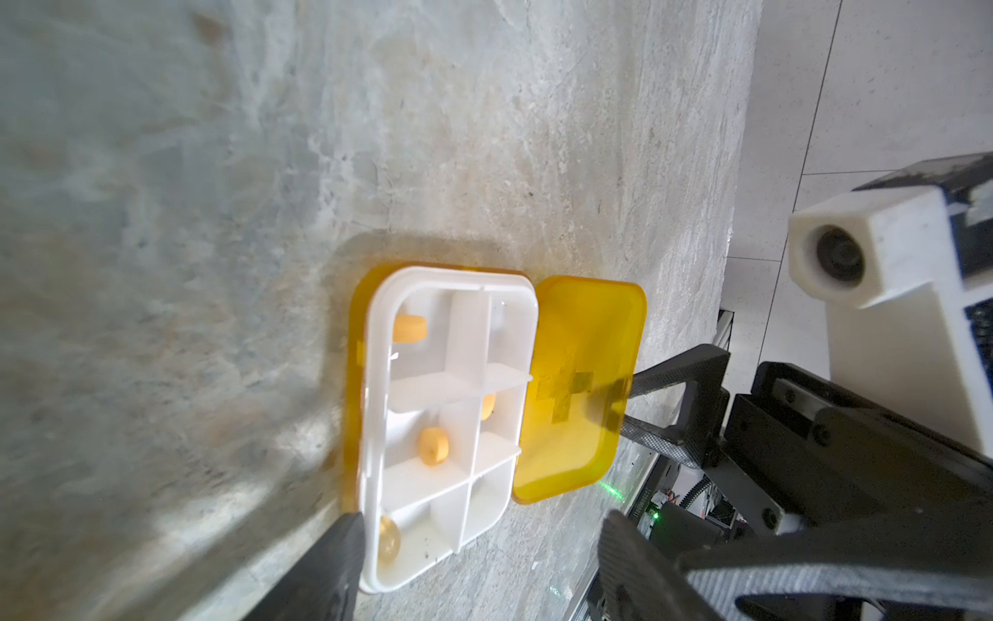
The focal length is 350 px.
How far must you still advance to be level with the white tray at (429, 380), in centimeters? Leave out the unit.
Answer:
2.5
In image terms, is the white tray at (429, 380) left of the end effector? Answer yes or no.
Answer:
Yes
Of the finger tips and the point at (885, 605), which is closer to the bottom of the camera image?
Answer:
The point at (885, 605)
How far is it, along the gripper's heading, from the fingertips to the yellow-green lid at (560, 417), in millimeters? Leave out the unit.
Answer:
64
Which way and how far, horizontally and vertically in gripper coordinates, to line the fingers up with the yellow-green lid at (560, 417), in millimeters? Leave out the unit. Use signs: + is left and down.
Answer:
(-36, 21)
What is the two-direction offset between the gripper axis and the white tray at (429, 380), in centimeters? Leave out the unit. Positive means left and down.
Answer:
(1.6, -2.6)
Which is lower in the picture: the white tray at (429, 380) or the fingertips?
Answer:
The fingertips
